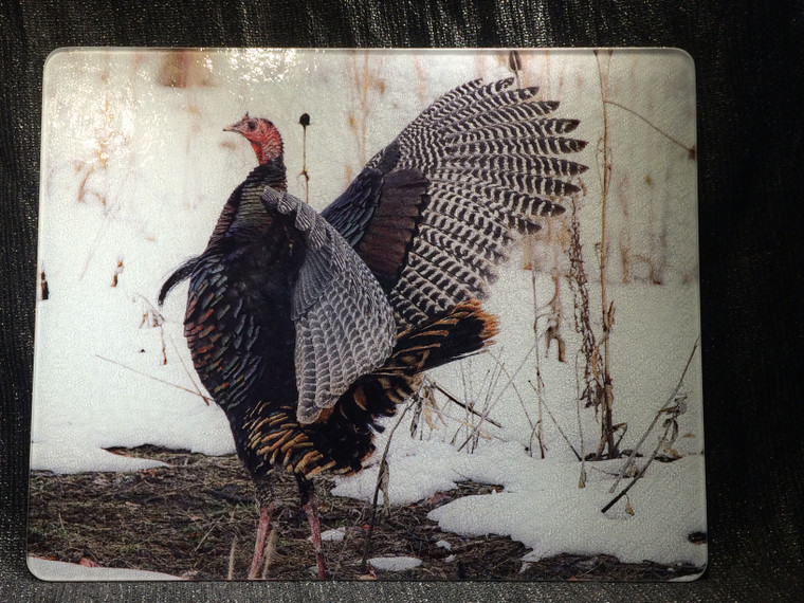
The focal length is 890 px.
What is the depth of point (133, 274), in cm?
51.0
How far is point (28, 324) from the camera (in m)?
0.519
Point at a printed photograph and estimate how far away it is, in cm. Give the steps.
Location: (366, 318)
Edge pixels: (38, 318), (699, 318)
Apparent size = 699 - 38 = 661 px
Real size ~ 38.0 cm
Depth = focal length * real size / apparent size = 890 * 38.0 / 661 = 51.2 cm
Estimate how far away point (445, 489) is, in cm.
51.0
